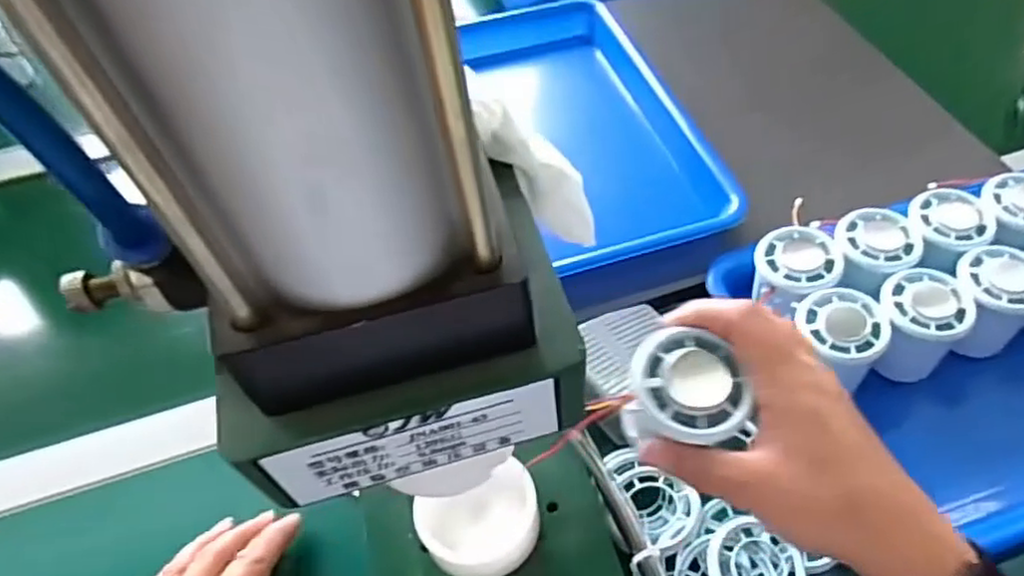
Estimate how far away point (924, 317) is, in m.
0.416
